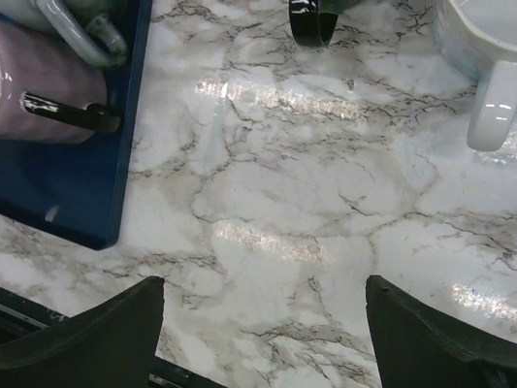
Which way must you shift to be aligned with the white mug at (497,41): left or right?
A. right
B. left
A
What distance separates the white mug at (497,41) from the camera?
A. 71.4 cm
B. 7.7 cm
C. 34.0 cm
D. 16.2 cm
D
